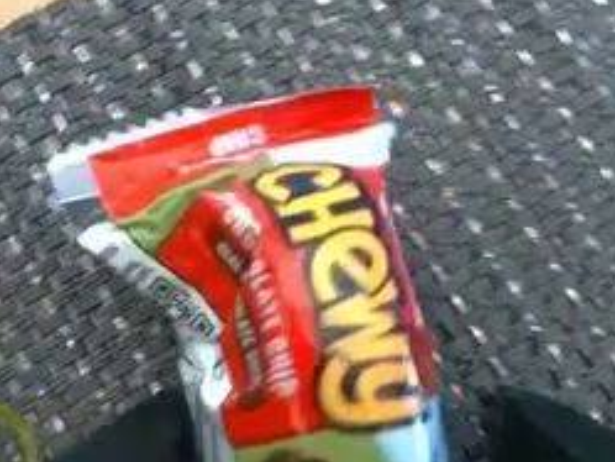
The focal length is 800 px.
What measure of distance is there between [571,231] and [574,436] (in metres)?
0.039

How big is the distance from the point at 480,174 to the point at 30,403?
7.2 centimetres

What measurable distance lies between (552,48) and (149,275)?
7.1 centimetres

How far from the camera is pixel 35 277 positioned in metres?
0.110

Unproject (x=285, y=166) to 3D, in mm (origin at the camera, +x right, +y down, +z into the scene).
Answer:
(-3, -7, 91)

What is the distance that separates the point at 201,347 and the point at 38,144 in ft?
0.149

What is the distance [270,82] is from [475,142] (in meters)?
0.031

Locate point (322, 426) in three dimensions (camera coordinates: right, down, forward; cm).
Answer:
(0.1, 2.1, 8.3)

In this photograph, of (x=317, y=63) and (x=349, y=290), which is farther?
(x=317, y=63)

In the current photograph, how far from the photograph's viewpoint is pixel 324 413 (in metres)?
0.083

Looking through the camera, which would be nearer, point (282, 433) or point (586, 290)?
point (282, 433)

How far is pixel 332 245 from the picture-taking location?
0.088 metres

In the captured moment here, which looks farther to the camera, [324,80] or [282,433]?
[324,80]

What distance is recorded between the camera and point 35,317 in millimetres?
109

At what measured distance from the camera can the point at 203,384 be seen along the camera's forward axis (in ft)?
0.293

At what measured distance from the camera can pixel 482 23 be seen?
12.6 centimetres

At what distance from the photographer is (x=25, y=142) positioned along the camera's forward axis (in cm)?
11.5

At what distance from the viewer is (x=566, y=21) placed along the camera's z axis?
0.127 m

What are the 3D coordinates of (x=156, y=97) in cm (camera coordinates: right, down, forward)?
(-2.3, -2.0, 11.8)

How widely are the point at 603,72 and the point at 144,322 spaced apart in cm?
7.8

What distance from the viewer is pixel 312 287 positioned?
0.086m
